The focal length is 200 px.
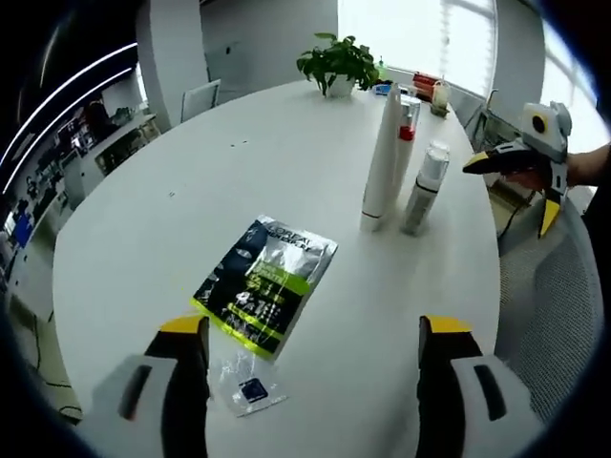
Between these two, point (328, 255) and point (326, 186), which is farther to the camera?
point (326, 186)

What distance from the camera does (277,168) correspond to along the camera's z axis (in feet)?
1.235

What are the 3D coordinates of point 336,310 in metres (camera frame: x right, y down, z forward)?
(0.028, 0.087, 0.198)

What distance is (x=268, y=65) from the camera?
6.721 feet

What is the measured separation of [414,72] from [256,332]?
8.232ft

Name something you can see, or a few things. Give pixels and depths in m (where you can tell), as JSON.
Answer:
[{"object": "green-and-black sachet", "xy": [267, 281], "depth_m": 0.221}, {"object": "tube", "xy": [384, 162], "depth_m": 0.179}, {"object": "round table", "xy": [143, 210], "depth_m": 0.322}, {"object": "small clear packet", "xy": [250, 389]}]

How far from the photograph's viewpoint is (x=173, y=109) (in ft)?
5.827

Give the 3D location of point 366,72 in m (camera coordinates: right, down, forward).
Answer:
(0.245, -0.675, 0.652)

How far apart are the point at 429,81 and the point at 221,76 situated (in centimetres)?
309.8

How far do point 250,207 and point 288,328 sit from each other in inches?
7.60

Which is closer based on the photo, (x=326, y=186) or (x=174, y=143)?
(x=326, y=186)

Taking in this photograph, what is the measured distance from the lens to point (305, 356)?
0.167 meters

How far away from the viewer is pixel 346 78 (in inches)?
27.76

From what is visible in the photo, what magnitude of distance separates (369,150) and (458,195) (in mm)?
220

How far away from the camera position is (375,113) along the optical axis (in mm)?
634

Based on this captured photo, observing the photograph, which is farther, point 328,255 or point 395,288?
point 328,255

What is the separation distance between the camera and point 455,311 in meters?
0.180

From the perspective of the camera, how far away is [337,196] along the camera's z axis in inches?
12.41
